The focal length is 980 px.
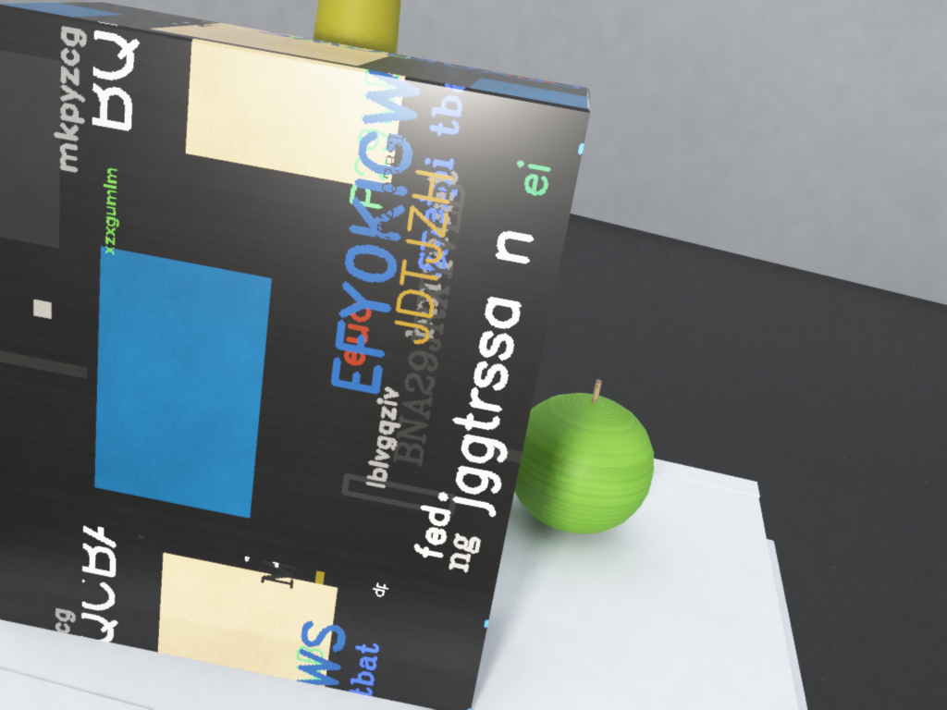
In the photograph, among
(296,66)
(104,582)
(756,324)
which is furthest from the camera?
(756,324)

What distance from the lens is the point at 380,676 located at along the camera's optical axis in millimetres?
314

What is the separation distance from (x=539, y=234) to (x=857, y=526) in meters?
1.715

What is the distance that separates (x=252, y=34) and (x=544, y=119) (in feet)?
0.323

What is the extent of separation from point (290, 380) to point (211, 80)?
0.084 m

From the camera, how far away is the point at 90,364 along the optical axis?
28.6 cm

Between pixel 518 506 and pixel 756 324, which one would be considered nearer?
pixel 518 506

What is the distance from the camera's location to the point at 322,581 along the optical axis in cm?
30.4

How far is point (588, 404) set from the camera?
1.379ft

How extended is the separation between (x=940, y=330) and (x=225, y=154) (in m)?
3.313

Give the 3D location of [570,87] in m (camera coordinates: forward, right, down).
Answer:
(0.296, 0.029, -0.081)

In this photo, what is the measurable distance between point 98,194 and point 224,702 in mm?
158

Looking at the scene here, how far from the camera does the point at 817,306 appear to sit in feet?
10.519

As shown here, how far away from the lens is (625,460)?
0.407 m

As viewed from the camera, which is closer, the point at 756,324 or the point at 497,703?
the point at 497,703

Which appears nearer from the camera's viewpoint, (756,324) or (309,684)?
(309,684)

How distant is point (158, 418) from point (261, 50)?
0.111m

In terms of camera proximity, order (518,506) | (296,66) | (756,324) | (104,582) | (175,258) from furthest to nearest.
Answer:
(756,324)
(518,506)
(104,582)
(175,258)
(296,66)

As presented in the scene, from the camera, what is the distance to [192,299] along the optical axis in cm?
27.6

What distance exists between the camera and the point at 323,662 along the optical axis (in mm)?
314

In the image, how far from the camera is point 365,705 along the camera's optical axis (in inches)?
12.34

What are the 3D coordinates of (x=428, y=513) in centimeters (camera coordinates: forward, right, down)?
(29.1, -1.3, 4.7)

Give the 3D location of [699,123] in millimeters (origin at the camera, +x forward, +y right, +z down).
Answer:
(3657, 842, -863)
